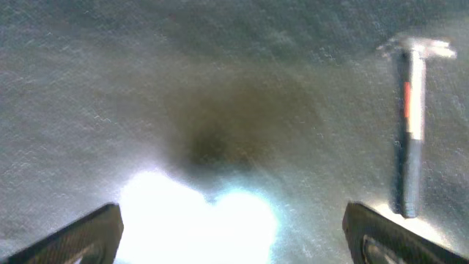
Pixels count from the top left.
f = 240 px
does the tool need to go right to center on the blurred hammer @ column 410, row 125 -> Yes.
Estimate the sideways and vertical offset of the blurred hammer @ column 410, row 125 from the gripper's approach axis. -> Right by 17.7 centimeters and down by 3.2 centimeters.
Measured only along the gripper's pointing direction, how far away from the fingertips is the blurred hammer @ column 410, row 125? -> 14.7 centimeters.
